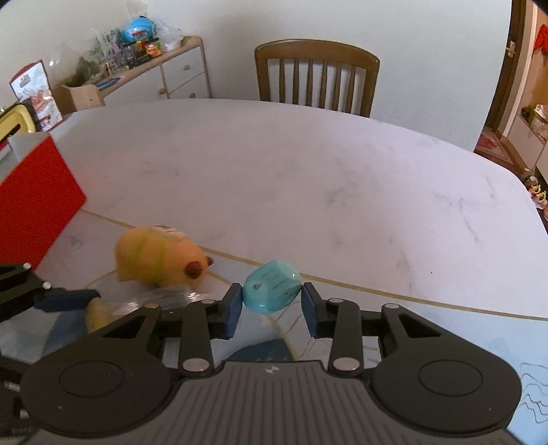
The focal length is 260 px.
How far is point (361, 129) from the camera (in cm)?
33.5
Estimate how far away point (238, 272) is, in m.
0.20
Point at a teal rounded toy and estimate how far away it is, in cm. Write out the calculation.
Pixel: (273, 284)
Opposite edges: (257, 268), (284, 307)
Apparent size = sqrt((284 - 257)^2 + (307 - 268)^2) = 47 px
True size: about 2.6 cm
Depth = focal length * true size / apparent size = 260 * 2.6 / 47 = 14.4 cm
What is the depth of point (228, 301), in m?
0.10
